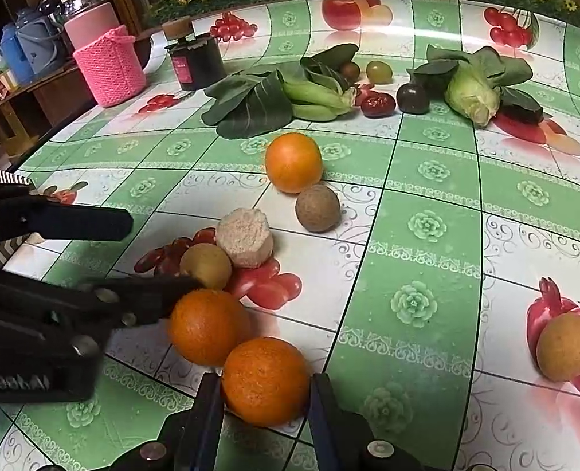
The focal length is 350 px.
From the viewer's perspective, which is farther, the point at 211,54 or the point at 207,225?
the point at 211,54

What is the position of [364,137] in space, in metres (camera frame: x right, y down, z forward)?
(0.053, -0.071, 0.241)

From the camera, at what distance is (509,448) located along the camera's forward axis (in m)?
0.093

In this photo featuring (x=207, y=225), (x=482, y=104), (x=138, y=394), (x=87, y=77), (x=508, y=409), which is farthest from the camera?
(x=87, y=77)

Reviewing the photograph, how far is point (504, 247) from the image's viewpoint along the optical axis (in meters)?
0.158

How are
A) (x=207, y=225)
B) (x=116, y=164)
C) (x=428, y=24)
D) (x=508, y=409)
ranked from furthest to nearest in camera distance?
(x=428, y=24) > (x=116, y=164) > (x=207, y=225) > (x=508, y=409)

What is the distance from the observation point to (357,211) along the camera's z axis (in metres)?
0.187

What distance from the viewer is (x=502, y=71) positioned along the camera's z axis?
0.806 ft

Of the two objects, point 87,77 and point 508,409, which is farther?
point 87,77

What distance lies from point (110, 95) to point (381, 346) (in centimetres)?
45.6

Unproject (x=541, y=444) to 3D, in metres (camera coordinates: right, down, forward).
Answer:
(0.098, 0.072, 0.090)

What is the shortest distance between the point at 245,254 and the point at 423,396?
0.096 m

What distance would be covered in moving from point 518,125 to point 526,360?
21.9 cm

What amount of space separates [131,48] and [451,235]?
45.1 centimetres

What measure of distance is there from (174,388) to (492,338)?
0.444ft

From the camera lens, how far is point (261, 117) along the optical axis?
268mm

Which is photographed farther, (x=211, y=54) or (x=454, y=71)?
(x=211, y=54)

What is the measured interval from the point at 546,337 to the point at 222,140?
0.812 ft

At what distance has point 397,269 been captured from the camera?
157 millimetres

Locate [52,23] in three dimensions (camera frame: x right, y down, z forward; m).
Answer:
(-0.990, -0.997, 1.083)

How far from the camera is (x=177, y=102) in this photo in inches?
14.25

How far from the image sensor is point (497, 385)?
111 mm

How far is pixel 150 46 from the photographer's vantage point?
529 mm
